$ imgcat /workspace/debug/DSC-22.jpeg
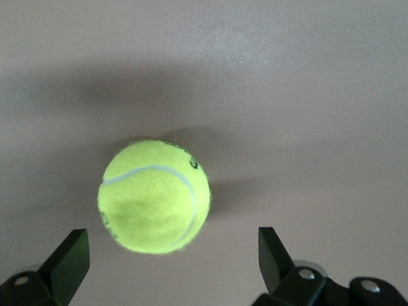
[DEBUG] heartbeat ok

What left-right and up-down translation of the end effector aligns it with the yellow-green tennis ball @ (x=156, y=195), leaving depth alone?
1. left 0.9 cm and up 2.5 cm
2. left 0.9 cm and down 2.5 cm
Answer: 1.
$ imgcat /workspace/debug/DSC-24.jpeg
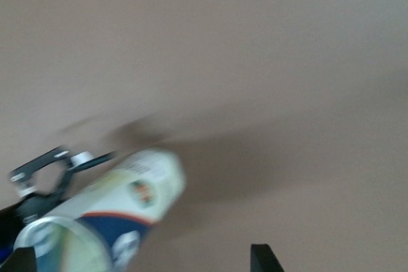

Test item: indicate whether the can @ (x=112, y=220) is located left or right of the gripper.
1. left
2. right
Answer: 1.
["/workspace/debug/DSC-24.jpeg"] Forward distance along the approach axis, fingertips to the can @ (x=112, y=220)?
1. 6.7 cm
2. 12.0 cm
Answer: 2.
